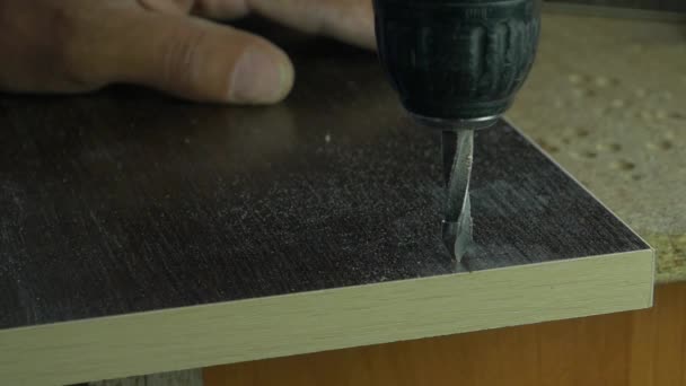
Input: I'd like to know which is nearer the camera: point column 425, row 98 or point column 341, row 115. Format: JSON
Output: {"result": "point column 425, row 98"}
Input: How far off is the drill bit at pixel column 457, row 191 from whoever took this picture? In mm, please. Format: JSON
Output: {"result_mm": 488}
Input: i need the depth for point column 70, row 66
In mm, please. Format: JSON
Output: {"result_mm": 642}
